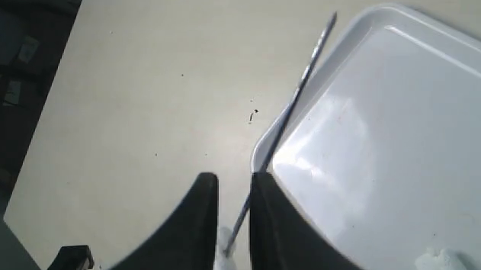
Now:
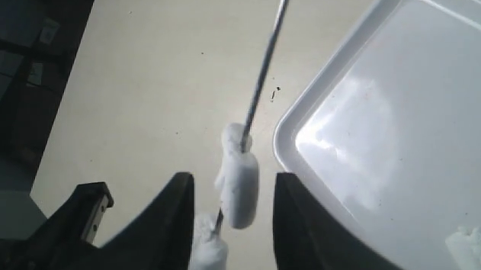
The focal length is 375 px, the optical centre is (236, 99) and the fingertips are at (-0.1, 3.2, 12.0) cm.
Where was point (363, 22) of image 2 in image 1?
[337, 48]
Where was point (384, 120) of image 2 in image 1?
[359, 140]
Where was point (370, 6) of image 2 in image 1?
[342, 33]
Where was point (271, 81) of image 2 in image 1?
[249, 104]
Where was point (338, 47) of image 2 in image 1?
[314, 70]
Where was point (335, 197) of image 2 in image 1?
[311, 218]
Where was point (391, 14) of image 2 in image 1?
[362, 41]
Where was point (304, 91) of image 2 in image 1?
[281, 114]
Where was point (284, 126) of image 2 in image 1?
[262, 147]
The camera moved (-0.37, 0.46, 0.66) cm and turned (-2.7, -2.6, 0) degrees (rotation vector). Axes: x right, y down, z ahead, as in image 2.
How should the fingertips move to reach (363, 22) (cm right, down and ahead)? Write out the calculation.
Same point in image 1: (337, 48)
Lens distortion: small
Corrected for the turn = (337, 48) rotated by (2.7, 2.6, 0) degrees = (356, 29)
Disparity in x = 356 - 363 = -7 px, too small to triangulate
Depth: about 31.0 cm
Right of the camera = (x - centre x) * depth / focal length = (363 - 236) * 31.0 / 375 = 10.5 cm
Down from the camera = (y - centre y) * depth / focal length = (22 - 99) * 31.0 / 375 = -6.4 cm
Offset = (right, down, depth) - fingertips = (10.5, -6.4, 31.0) - (-0.1, 3.2, 12.0) = (10.6, -9.6, 19.0) cm
Between the fingers? no
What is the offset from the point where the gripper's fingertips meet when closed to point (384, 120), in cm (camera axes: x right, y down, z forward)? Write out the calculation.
Same point in image 1: (359, 140)
Lens distortion: small
Corrected for the turn = (359, 140) rotated by (2.7, 2.6, 0) degrees = (378, 123)
Disparity in x = 378 - 384 = -6 px, too small to triangulate
Depth: about 28.4 cm
Right of the camera = (x - centre x) * depth / focal length = (384 - 236) * 28.4 / 375 = 11.2 cm
Down from the camera = (y - centre y) * depth / focal length = (120 - 99) * 28.4 / 375 = 1.6 cm
Offset = (right, down, depth) - fingertips = (11.2, 1.6, 28.4) - (-0.1, 3.2, 12.0) = (11.3, -1.6, 16.4) cm
Between the fingers? no
